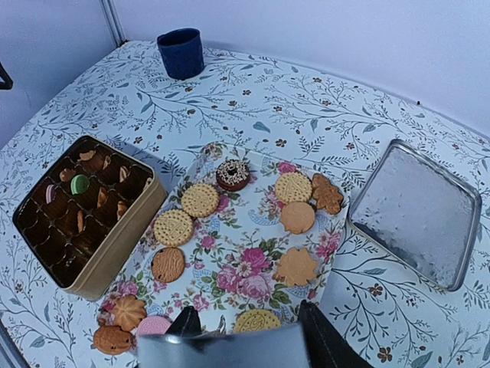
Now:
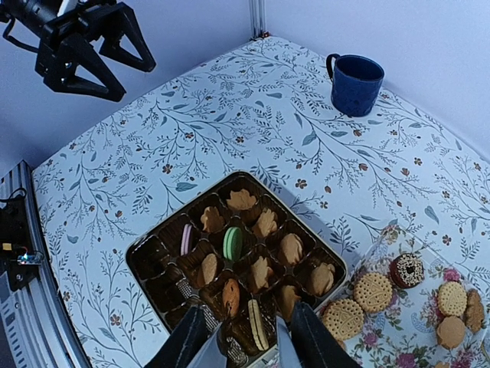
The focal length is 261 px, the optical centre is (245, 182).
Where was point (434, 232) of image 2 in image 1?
[265, 140]
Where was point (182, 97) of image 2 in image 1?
[56, 111]
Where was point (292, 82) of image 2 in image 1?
[138, 71]
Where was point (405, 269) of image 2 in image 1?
[226, 172]
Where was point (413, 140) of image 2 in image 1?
[243, 78]
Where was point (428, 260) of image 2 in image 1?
[257, 162]
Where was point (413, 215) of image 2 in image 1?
[241, 132]
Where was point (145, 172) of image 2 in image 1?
[31, 173]
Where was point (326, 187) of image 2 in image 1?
[158, 136]
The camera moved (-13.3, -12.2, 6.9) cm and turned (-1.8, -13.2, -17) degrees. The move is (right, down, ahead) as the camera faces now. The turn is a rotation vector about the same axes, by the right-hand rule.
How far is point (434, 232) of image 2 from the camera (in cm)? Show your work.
Same point in image 1: (265, 140)
Lens distortion: too large to triangulate
Depth by eye ≈ 30.0 cm
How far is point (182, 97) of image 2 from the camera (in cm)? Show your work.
Same point in image 1: (56, 111)
Lens distortion: too large to triangulate
Depth by eye ≈ 50.8 cm
